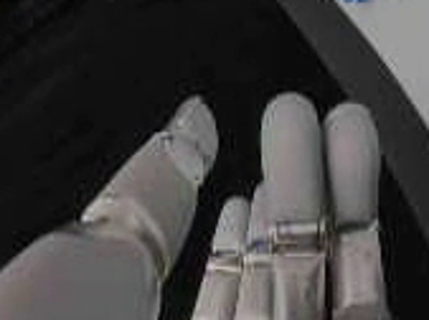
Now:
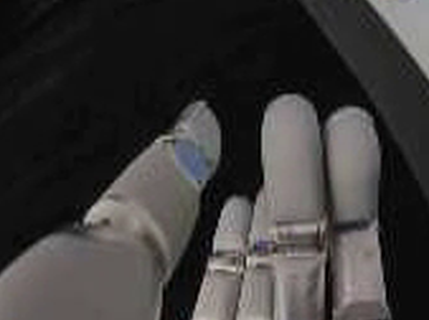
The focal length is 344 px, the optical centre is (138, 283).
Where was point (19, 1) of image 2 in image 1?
[13, 9]
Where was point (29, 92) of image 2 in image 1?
[25, 98]
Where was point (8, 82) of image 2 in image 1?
[5, 88]
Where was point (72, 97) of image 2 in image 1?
[67, 102]
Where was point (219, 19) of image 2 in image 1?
[209, 23]
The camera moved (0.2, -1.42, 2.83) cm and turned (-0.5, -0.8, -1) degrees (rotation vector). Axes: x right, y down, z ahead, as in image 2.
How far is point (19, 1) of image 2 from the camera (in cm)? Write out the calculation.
Same point in image 1: (13, 9)
Lens distortion: too large to triangulate
Depth by eye ≈ 116.0 cm
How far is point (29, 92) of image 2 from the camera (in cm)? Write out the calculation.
Same point in image 1: (25, 98)
Lens distortion: too large to triangulate
Depth by eye ≈ 113.2 cm
